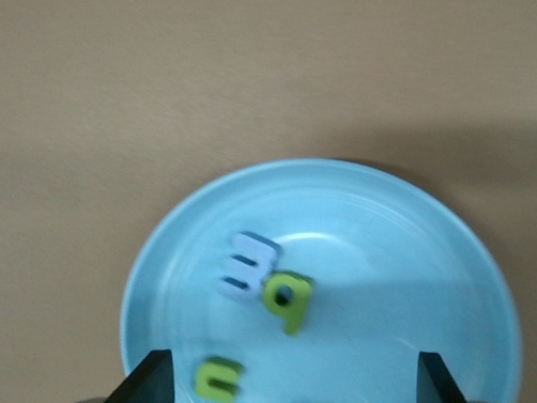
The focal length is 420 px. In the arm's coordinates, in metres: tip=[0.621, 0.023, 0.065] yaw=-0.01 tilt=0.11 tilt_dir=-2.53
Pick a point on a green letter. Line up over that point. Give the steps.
Green letter: pixel (289, 303)
Going straight down, the gripper lands at: (312, 314)
Offset right in the picture ≈ -0.011 m
Offset up in the picture ≈ 0.009 m
Picture right, in the arm's axes = (cos(yaw), sin(yaw)) = (cos(-0.01), sin(-0.01)) = (1.000, -0.010)
Picture up, in the arm's axes = (-sin(yaw), cos(yaw)) = (0.010, 1.000)
Move = offset right × picture right + offset up × picture up = -0.011 × (1.000, -0.010) + 0.009 × (0.010, 1.000) = (-0.011, 0.009) m
Goal = tip + move = (0.621, 0.023) + (-0.011, 0.009) = (0.610, 0.032) m
Length of the move = √((-0.011)² + 0.009²) = 0.014 m
Already lined up (within 0.02 m)? 0.014 < 0.02, so yes
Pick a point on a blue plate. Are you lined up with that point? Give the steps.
Blue plate: pixel (403, 246)
Going straight down, the gripper lands at: (312, 314)
Offset right in the picture ≈ 0.049 m
Offset up in the picture ≈ 0.039 m
Picture right, in the arm's axes = (cos(yaw), sin(yaw)) = (cos(-0.01), sin(-0.01)) = (1.000, -0.010)
Picture up, in the arm's axes = (-sin(yaw), cos(yaw)) = (0.010, 1.000)
Move = offset right × picture right + offset up × picture up = 0.049 × (1.000, -0.010) + 0.039 × (0.010, 1.000) = (0.049, 0.039) m
Goal = tip + move = (0.621, 0.023) + (0.049, 0.039) = (0.670, 0.062) m
Length of the move = √(0.049² + 0.039²) = 0.063 m
Lined up (within 0.02 m)? 0.063 ≥ 0.02, so no
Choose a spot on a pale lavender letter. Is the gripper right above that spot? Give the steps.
Pale lavender letter: pixel (247, 267)
Going straight down, the gripper lands at: (312, 314)
Offset right in the picture ≈ -0.032 m
Offset up in the picture ≈ 0.029 m
Picture right, in the arm's axes = (cos(yaw), sin(yaw)) = (cos(-0.01), sin(-0.01)) = (1.000, -0.010)
Picture up, in the arm's axes = (-sin(yaw), cos(yaw)) = (0.010, 1.000)
Move = offset right × picture right + offset up × picture up = -0.032 × (1.000, -0.010) + 0.029 × (0.010, 1.000) = (-0.032, 0.029) m
Goal = tip + move = (0.621, 0.023) + (-0.032, 0.029) = (0.589, 0.052) m
Length of the move = √((-0.032)² + 0.029²) = 0.043 m
Lined up (within 0.02 m)? 0.043 ≥ 0.02, so no
